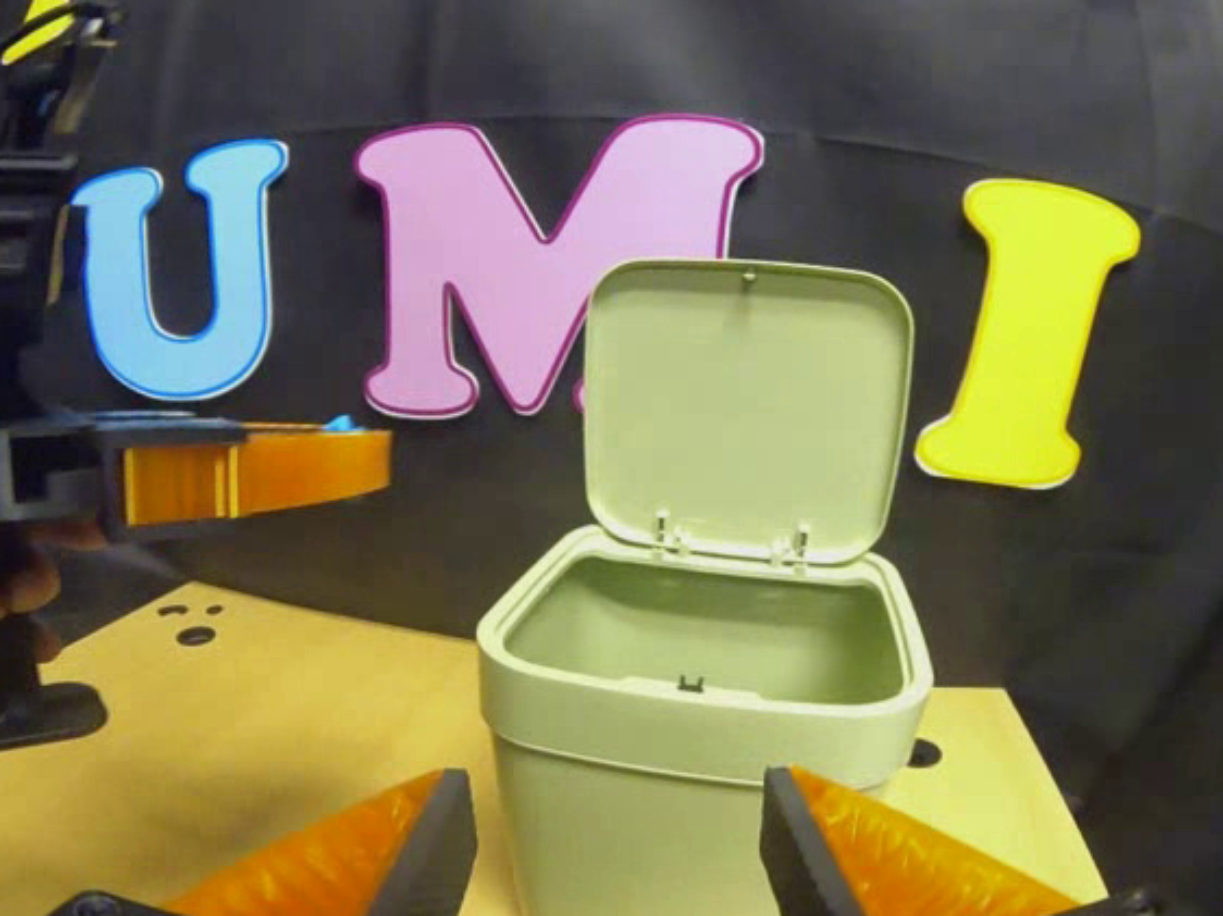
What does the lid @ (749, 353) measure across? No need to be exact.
7 inches

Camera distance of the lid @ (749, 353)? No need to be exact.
15 inches

